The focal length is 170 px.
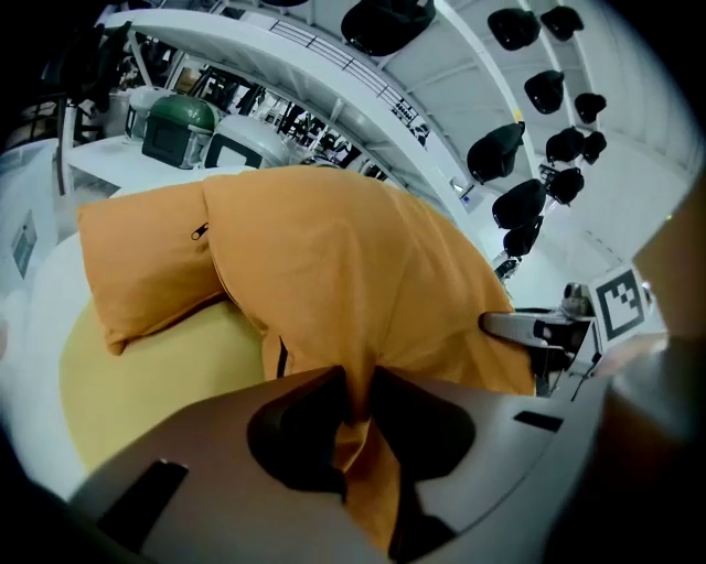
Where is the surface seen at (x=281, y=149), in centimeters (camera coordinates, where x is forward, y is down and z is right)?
(46.7, -47.5, -25.8)

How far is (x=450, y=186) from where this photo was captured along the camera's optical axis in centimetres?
43.9

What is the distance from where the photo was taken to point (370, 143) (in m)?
0.689

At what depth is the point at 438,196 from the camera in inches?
18.27

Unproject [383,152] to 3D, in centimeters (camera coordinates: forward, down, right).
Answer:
(66.1, -61.8, 13.2)

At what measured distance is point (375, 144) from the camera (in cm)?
62.9

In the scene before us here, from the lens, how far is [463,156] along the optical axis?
0.787 meters

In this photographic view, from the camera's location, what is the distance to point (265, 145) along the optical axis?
1.381 ft

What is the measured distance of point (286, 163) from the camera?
550 mm

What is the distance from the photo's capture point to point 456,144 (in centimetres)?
74.1

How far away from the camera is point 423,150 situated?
35.6 centimetres
